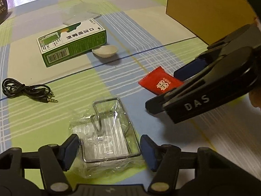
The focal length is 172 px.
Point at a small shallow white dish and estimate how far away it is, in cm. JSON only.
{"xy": [105, 52], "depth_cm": 27.0}
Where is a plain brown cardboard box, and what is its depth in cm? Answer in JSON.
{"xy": [203, 7], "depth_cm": 28.5}
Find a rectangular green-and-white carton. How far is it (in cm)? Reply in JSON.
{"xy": [73, 41], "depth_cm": 26.3}
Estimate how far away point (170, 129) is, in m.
0.20
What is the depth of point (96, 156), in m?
0.14
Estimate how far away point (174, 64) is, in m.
0.28
